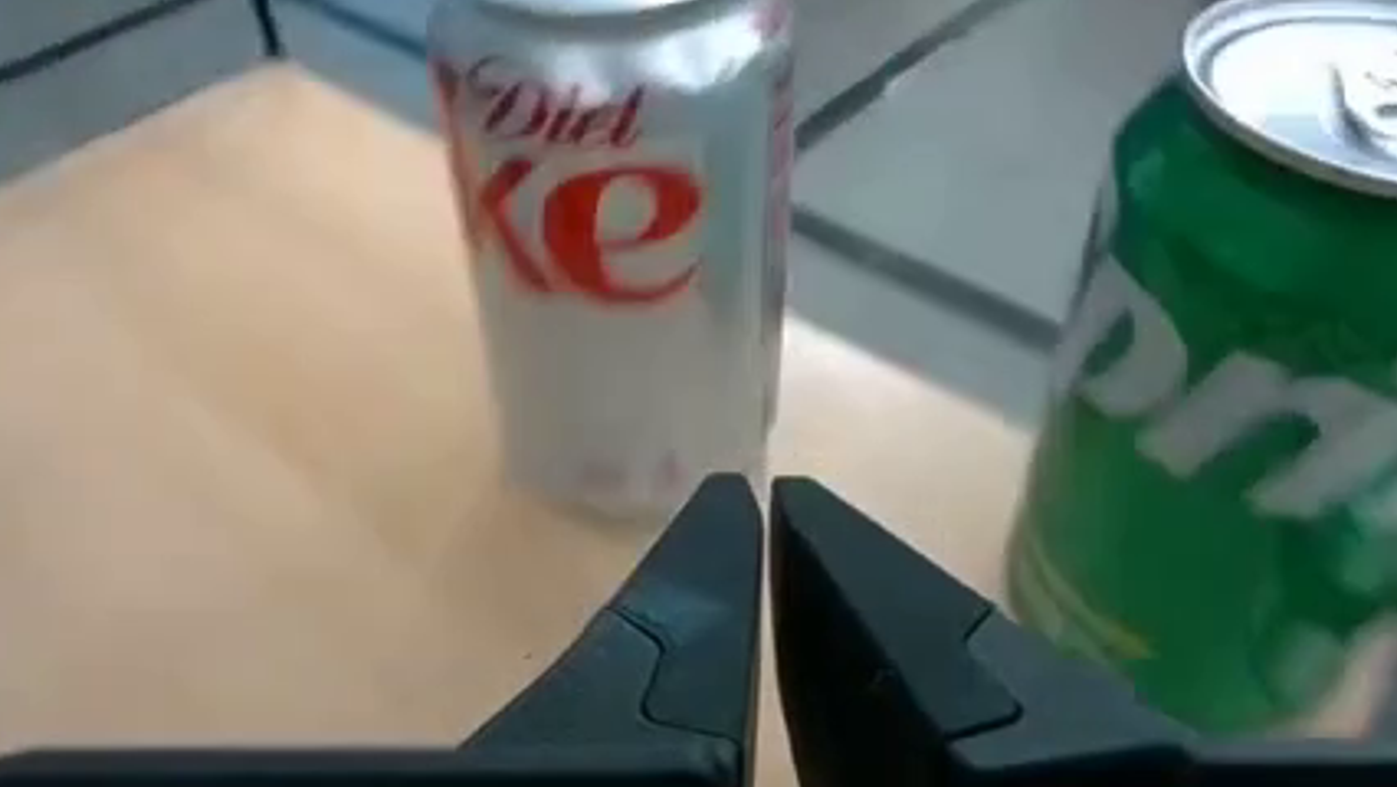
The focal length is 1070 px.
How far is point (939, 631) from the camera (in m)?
0.07
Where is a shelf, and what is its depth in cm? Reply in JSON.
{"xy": [136, 391], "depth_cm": 27.9}
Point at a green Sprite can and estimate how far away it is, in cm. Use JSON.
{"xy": [1329, 375], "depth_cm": 13.2}
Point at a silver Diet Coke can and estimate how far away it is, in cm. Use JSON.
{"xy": [614, 198], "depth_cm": 17.7}
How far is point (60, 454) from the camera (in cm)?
26.4
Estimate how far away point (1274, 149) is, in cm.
12.8
